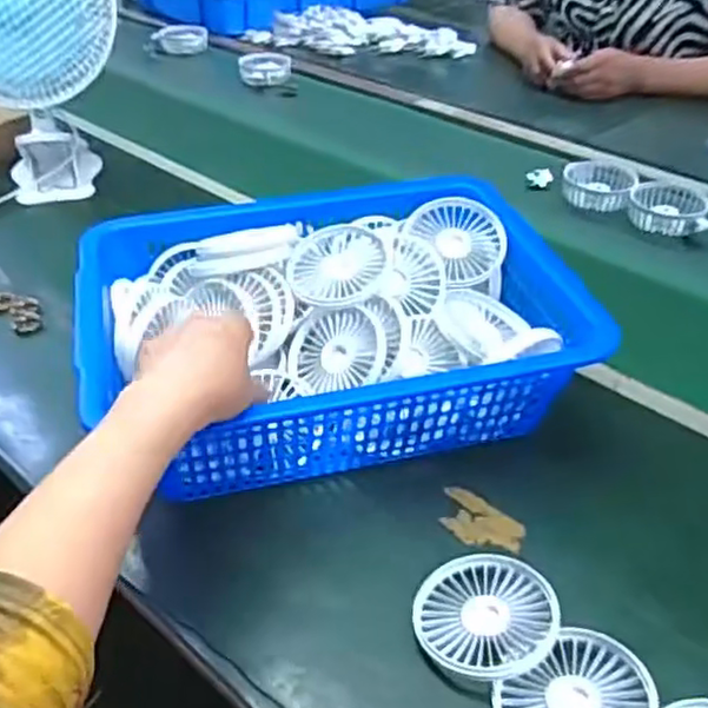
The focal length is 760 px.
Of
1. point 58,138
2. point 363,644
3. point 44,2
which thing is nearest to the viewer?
point 363,644

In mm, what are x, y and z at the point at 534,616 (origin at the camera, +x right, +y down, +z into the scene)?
(112, 163, 468)

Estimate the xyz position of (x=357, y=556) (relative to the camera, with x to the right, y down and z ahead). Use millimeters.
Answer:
(2, 142, 525)

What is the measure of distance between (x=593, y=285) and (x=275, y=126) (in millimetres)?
567

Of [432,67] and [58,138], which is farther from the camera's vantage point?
[432,67]

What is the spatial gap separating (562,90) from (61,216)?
77.2 centimetres

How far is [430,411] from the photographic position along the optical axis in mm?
547

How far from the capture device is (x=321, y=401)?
510mm

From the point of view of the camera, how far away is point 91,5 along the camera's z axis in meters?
0.83

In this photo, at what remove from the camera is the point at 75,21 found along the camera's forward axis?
2.741 feet

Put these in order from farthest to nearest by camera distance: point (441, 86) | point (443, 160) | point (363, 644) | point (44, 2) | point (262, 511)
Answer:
point (441, 86)
point (443, 160)
point (44, 2)
point (262, 511)
point (363, 644)

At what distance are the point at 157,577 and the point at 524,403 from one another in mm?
296

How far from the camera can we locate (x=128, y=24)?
4.883ft

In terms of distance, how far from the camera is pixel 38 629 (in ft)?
1.04

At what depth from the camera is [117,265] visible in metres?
0.65

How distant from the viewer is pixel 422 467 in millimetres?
592

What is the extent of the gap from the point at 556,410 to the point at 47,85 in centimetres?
67.1

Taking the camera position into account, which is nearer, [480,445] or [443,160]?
[480,445]

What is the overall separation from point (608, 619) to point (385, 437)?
193 millimetres

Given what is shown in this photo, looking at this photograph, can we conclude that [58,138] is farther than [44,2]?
Yes

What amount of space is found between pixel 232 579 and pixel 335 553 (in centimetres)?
7.3

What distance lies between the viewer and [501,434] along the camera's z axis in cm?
59.3

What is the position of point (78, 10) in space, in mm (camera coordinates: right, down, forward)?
(-300, -373, 833)
